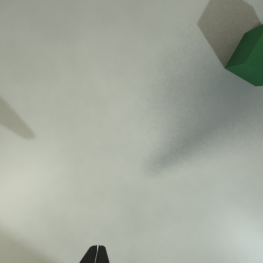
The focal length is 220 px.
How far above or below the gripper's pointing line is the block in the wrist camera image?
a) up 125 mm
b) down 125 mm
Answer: a)
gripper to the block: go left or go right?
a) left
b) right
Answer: b)
